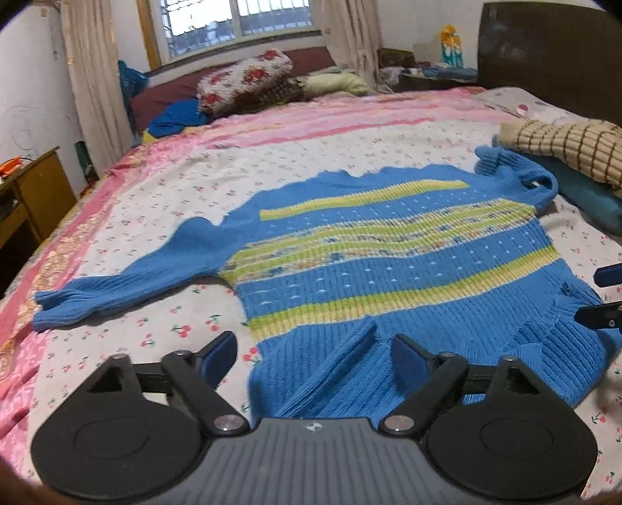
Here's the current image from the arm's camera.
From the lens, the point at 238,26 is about 1710 millimeters away.
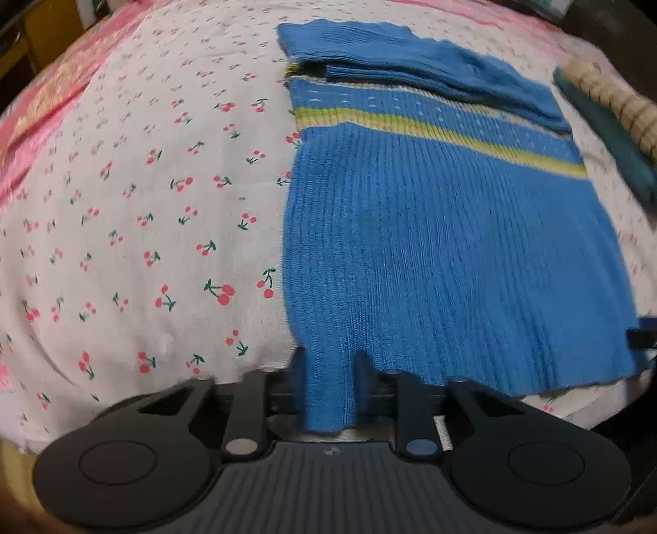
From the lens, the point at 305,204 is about 180 millimeters away.
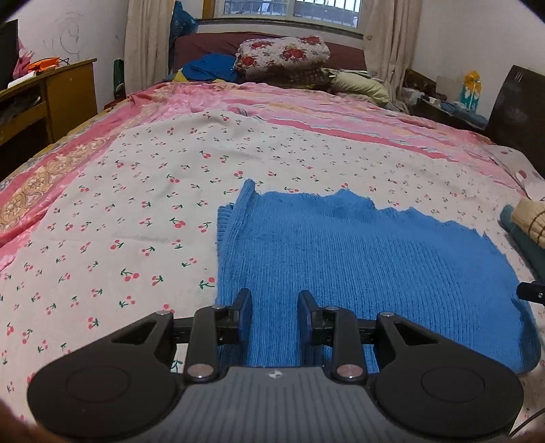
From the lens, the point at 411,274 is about 200 millimeters away.
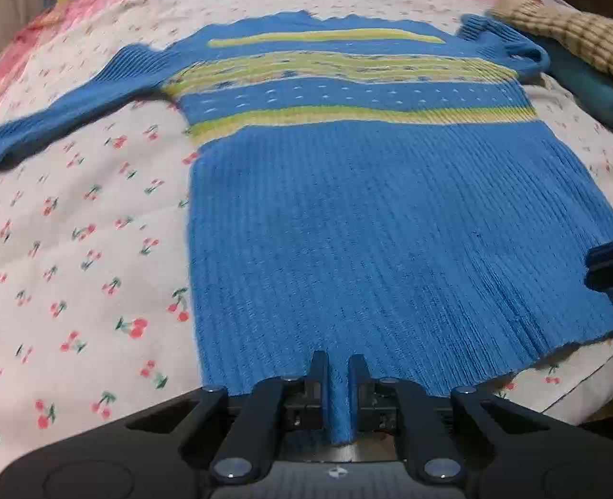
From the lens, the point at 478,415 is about 73 millimeters away.
